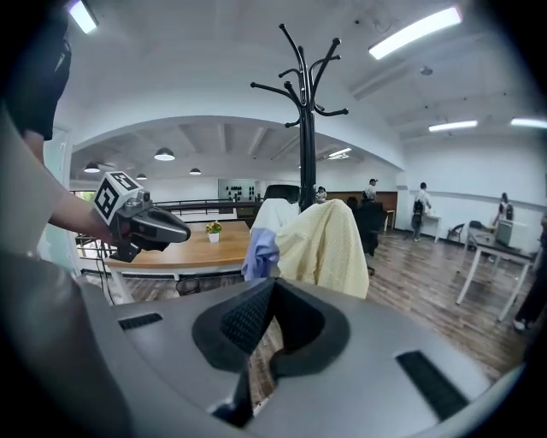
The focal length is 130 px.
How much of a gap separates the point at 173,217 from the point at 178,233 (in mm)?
63

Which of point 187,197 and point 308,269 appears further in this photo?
point 187,197

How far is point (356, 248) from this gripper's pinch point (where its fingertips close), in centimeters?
20.6

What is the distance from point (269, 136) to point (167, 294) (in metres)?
5.530

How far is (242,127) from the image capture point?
3930 mm

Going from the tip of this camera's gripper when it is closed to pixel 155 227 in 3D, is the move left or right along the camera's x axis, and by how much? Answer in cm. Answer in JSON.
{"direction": "left", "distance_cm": 19.8}

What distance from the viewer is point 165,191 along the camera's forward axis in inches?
209.32

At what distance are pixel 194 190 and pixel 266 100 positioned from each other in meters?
6.029

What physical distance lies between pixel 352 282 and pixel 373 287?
65.02 inches

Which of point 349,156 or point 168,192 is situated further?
point 168,192

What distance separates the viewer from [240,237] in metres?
0.984

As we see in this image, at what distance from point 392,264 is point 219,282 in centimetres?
270.6

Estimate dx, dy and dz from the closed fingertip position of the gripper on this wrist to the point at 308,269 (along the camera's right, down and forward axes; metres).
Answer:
(0.084, 0.066, 0.174)

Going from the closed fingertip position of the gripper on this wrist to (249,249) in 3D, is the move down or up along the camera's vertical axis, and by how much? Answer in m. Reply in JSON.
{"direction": "down", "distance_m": 0.044}

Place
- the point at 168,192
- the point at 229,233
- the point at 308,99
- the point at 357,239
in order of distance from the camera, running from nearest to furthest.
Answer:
1. the point at 357,239
2. the point at 308,99
3. the point at 229,233
4. the point at 168,192

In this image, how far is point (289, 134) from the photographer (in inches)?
172.73

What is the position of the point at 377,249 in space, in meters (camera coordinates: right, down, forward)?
(2.198, 0.669, 2.325)

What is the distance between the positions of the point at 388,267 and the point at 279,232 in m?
2.340

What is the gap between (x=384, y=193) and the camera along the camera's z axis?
12.939 feet

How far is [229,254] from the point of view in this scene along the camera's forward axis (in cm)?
68.9

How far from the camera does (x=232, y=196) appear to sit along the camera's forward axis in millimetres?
7105

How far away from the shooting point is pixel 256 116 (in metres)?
1.460

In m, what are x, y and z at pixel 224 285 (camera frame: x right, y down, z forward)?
(-0.641, 0.840, 1.453)

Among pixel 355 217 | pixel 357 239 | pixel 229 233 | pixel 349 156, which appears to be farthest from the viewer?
pixel 349 156

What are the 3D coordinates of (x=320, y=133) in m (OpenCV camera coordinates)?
(0.733, -1.404, 1.836)

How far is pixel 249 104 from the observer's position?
55.24 inches
